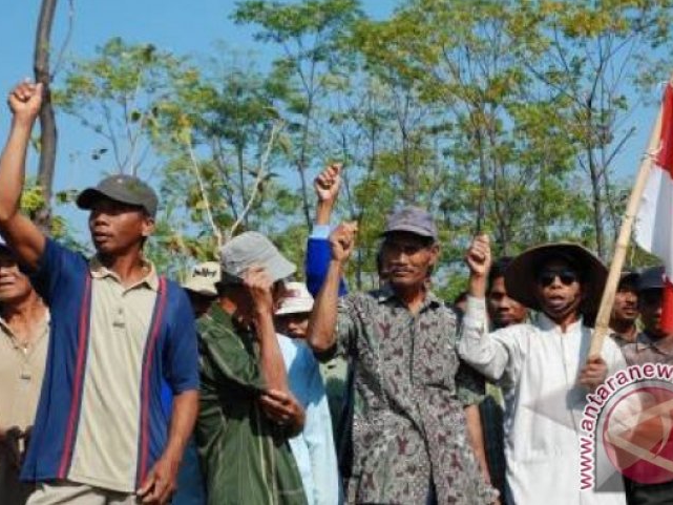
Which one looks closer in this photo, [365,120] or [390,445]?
[390,445]

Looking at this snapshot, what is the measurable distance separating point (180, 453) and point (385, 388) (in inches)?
36.5

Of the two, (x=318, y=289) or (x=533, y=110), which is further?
(x=533, y=110)

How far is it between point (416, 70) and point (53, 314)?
20822 mm

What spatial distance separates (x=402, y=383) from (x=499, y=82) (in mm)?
19153

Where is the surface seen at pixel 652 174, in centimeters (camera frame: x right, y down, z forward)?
(135, -33, 559)

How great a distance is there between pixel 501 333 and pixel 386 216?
2.22 feet

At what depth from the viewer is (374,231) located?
2800cm

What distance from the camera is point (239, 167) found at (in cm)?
2812

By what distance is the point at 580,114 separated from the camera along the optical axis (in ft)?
74.3

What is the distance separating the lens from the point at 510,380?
5.25 meters

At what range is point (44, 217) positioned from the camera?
38.8 ft

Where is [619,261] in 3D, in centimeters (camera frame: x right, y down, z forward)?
(108, 4, 499)

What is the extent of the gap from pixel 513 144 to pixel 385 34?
3218mm

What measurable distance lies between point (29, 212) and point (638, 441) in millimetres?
7758

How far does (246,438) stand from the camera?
4.90 m

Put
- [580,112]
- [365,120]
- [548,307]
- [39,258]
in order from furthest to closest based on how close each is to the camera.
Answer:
[365,120], [580,112], [548,307], [39,258]

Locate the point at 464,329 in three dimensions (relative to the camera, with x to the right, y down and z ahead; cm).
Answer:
(50, 30, 511)

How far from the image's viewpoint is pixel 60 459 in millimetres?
4298

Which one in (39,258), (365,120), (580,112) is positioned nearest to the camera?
(39,258)

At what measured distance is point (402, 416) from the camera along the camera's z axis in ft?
16.6

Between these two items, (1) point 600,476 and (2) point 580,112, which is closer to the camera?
(1) point 600,476

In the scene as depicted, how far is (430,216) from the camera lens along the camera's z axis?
211 inches
